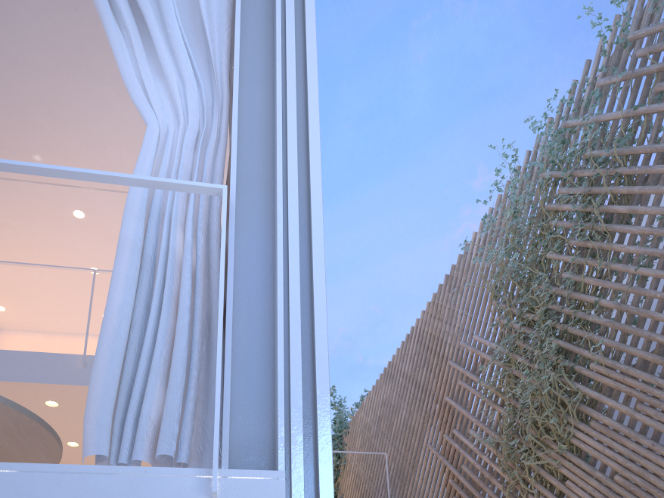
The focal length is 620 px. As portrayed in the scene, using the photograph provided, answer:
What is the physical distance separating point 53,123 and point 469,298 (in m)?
2.61

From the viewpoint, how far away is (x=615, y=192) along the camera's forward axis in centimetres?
306

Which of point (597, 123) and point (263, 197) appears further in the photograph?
point (597, 123)

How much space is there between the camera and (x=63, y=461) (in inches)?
137

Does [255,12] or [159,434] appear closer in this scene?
[159,434]

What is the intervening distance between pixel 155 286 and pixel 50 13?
7.30 ft

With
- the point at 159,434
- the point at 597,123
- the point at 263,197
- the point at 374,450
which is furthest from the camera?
the point at 374,450

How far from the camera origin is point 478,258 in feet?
14.5

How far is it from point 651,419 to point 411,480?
2.62 meters

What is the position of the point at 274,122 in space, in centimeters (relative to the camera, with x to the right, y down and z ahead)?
(-11, -23, 139)

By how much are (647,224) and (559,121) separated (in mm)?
1134

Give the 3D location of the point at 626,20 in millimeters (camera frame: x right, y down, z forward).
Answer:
(1383, -1001, 3459)

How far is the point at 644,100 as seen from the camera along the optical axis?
10.4 ft

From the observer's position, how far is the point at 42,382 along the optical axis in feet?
9.34

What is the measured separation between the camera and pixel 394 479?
5.07 meters

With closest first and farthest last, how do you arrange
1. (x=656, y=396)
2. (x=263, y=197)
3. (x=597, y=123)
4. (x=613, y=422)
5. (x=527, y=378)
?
(x=263, y=197) < (x=656, y=396) < (x=613, y=422) < (x=527, y=378) < (x=597, y=123)

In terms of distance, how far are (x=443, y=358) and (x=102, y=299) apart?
2.38m

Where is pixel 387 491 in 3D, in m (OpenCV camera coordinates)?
(0.48, 2.03, 5.15)

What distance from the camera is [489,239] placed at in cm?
433

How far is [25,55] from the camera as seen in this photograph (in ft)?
10.2

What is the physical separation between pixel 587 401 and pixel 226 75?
85.4 inches

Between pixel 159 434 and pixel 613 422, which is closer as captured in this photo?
pixel 159 434

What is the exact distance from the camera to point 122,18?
62.4 inches
